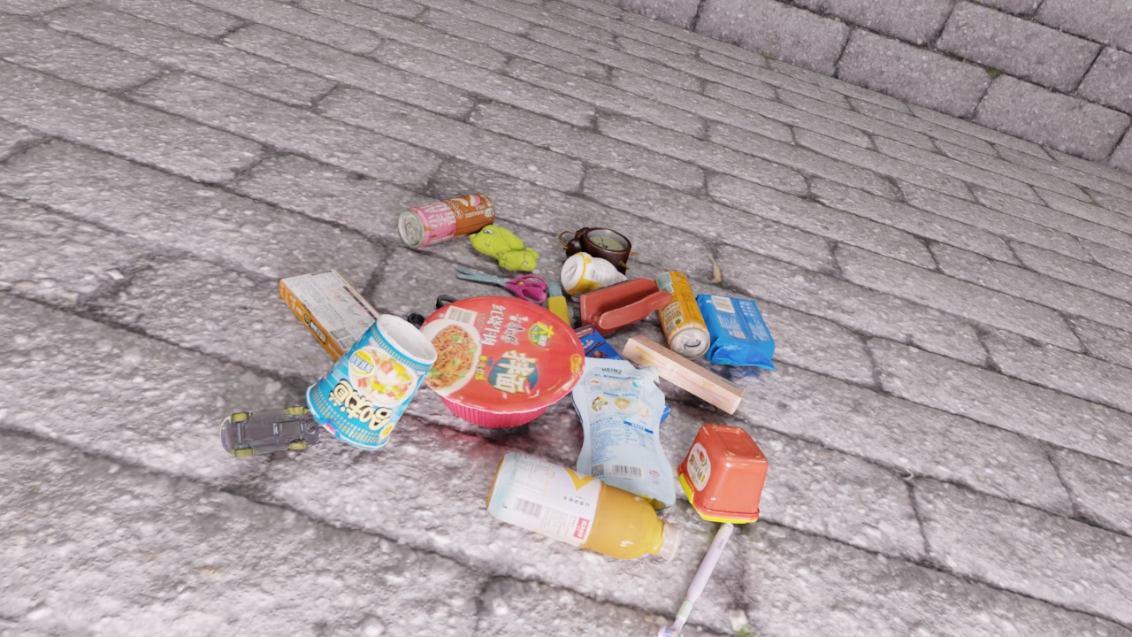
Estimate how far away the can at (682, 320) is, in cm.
115.1
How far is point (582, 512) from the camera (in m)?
0.759
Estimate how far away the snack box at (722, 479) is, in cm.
87.9
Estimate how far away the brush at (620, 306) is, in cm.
110.6
